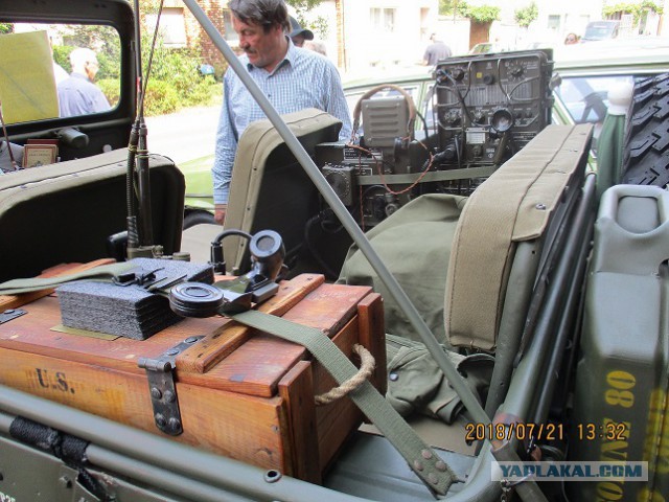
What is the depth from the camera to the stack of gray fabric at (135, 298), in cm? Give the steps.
Opposite edges: (64, 326), (213, 272)
True size across the line of sight ≈ 34.9 cm
Size in the image = √((213 − 64)² + (326 − 272)²) = 158 px
Focal length ≈ 580 px
Depth = focal length × true size ÷ size in the image = 580 × 34.9 ÷ 158 = 128.1 cm
